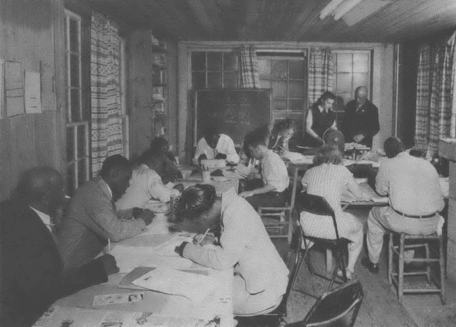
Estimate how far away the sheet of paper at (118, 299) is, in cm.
211.5
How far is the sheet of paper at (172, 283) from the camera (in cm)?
225.6
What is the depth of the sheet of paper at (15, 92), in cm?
288.5
